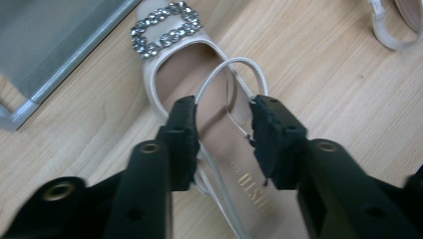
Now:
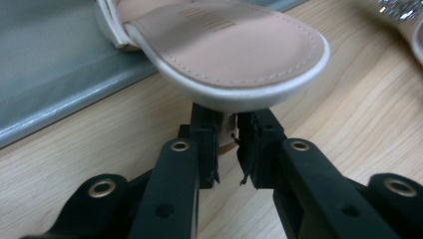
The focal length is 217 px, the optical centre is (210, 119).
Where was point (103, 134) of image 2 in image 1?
[116, 56]
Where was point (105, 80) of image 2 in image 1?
[104, 21]
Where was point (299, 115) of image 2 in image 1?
[236, 11]
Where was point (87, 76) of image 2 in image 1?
[92, 22]
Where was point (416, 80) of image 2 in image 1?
out of view
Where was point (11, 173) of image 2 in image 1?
[77, 88]
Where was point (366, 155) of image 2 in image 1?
[283, 27]
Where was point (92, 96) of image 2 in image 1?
[101, 34]
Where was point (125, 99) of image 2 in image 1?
[121, 31]
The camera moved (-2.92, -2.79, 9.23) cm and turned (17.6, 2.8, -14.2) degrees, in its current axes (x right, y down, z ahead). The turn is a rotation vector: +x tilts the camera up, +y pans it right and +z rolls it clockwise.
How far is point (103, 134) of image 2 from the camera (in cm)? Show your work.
Match in image 1: (116, 56)
Lens distortion: small
Corrected for the turn = (116, 56) rotated by (-17.6, -2.8, 14.2) degrees = (119, 102)
Shift in y = 102 − 134 = -32 px
Pixels from centre = 102 − 119 = -17 px
Depth = (focal length × move down − pixels from centre × move ahead) / shift = (217 × (-2.79) − (-17) × 9.23) / (-32) = (-605.43 − (-156.91)) / (-32) = -448.52 / (-32) = 14.0 cm
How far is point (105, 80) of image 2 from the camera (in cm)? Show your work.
Match in image 1: (104, 21)
Lens distortion: small
Corrected for the turn = (104, 21) rotated by (-17.6, -2.8, 14.2) degrees = (119, 70)
Shift in x = 119 − 105 = 14 px
Pixels from centre = 119 − 210 = -91 px
Depth = (focal length × move right − pixels from centre × move ahead) / shift = (217 × (-2.92) − (-91) × 9.23) / 14 = (-633.64 − (-839.93)) / 14 = 206.29 / 14 = 14.7 cm
